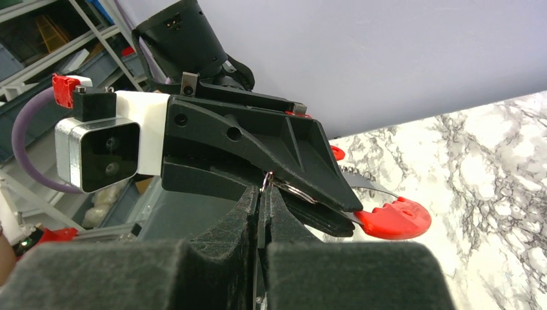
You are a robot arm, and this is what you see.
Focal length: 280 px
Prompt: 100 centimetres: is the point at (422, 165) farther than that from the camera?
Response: no

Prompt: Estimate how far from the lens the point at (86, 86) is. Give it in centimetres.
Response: 16.8 centimetres

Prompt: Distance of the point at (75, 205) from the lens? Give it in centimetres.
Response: 201.5 centimetres

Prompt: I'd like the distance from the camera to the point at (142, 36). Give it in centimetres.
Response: 22.7 centimetres

